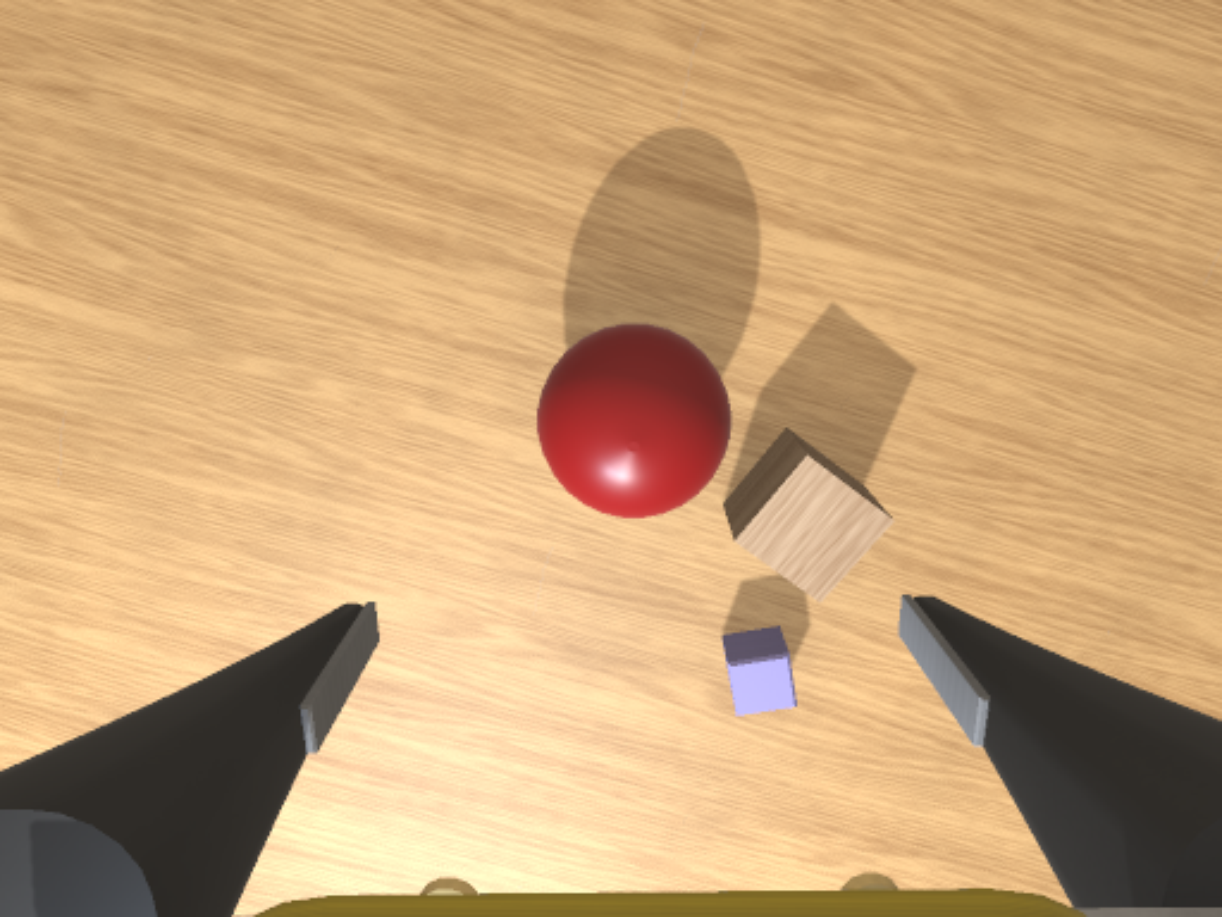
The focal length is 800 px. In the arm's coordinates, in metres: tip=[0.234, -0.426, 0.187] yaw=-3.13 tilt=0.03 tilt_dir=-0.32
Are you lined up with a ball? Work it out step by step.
Ball: at (633, 421)
Where the gripper would land: (637, 438)
Error right in the picture ≈ -0.001 m
Error up in the picture ≈ 0.005 m
Picture right, in the arm's axes = (cos(yaw), sin(yaw)) = (cos(-3.13), sin(-3.13)) = (-1.000, -0.012)
Picture up, in the arm's axes = (-sin(yaw), cos(yaw)) = (0.012, -1.000)
Move = error right · picture right + error up · picture up = -0.001 · (-1.000, -0.012) + 0.005 · (0.012, -1.000) = (0.001, -0.005) m
Target = tip + move = (0.234, -0.426) + (0.001, -0.005) = (0.235, -0.431) m
Distance to move = √(0.001² + (-0.005)²) = 0.005 m
Lined up (within 0.02 m)? 0.005 < 0.02, so yes
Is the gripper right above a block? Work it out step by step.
Block: at (805, 517)
Where the gripper would land: (637, 438)
Error right in the picture ≈ 0.058 m
Error up in the picture ≈ -0.037 m
Picture right, in the arm's axes = (cos(yaw), sin(yaw)) = (cos(-3.13), sin(-3.13)) = (-1.000, -0.012)
Picture up, in the arm's axes = (-sin(yaw), cos(yaw)) = (0.012, -1.000)
Move = error right · picture right + error up · picture up = 0.058 · (-1.000, -0.012) + (-0.037) · (0.012, -1.000) = (-0.058, 0.036) m
Target = tip + move = (0.234, -0.426) + (-0.058, 0.036) = (0.176, -0.390) m
Distance to move = √((-0.058)² + 0.036²) = 0.068 m
Lined up (within 0.02 m)? 0.068 ≥ 0.02, so no
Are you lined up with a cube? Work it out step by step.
Cube: at (760, 669)
Where the gripper would land: (637, 438)
Error right in the picture ≈ 0.047 m
Error up in the picture ≈ -0.106 m
Picture right, in the arm's axes = (cos(yaw), sin(yaw)) = (cos(-3.13), sin(-3.13)) = (-1.000, -0.012)
Picture up, in the arm's axes = (-sin(yaw), cos(yaw)) = (0.012, -1.000)
Move = error right · picture right + error up · picture up = 0.047 · (-1.000, -0.012) + (-0.106) · (0.012, -1.000) = (-0.048, 0.105) m
Target = tip + move = (0.234, -0.426) + (-0.048, 0.105) = (0.186, -0.321) m
Distance to move = √((-0.048)² + 0.105²) = 0.115 m
Lined up (within 0.02 m)? 0.115 ≥ 0.02, so no
